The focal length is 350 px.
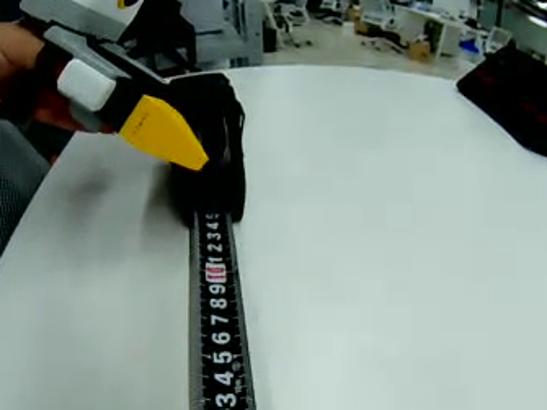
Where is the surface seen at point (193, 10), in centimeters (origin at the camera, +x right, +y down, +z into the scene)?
(-25.8, -71.7, 108.8)

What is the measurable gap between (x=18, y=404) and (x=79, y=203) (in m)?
0.18

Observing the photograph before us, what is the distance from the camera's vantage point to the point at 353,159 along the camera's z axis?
12.17 inches

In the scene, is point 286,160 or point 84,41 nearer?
point 84,41

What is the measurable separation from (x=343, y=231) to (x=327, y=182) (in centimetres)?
6.2

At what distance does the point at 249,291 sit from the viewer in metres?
0.18

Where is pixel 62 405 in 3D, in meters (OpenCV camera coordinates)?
(-0.099, 0.092, 0.121)

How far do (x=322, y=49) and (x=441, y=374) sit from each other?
3.91 meters

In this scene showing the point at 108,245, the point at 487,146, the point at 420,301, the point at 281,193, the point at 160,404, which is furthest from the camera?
the point at 487,146

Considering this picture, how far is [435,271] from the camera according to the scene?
0.638 ft

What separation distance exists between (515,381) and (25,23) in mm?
378

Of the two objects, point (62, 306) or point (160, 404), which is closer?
point (160, 404)

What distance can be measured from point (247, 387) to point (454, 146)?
0.34 metres

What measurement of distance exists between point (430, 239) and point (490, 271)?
0.159 feet

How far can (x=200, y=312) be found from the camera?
157mm

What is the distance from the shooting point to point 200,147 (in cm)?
19.8

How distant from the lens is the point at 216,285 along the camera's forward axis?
17.3cm

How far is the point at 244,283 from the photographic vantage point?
190mm

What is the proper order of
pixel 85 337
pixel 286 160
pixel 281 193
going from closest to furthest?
pixel 85 337, pixel 281 193, pixel 286 160

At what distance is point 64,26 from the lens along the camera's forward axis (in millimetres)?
188

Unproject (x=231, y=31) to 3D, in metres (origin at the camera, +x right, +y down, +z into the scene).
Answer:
(-0.139, -0.669, 1.200)

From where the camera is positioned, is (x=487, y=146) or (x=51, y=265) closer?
(x=51, y=265)

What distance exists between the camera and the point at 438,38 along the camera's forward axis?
364.2cm
